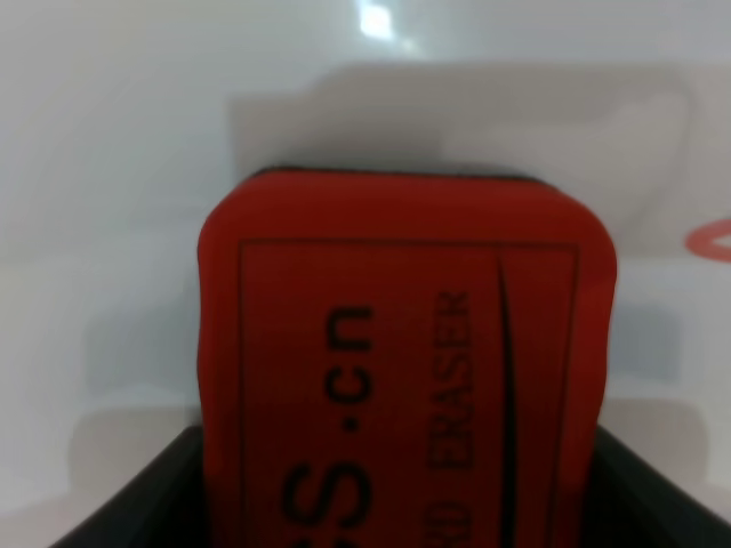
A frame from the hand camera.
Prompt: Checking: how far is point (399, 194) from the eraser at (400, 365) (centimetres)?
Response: 2.3cm

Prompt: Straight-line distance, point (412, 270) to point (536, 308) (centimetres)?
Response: 1.7cm

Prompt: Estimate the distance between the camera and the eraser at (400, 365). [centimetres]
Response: 9.1cm

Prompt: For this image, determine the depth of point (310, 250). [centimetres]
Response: 8.8cm

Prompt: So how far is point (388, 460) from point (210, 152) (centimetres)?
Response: 5.2cm

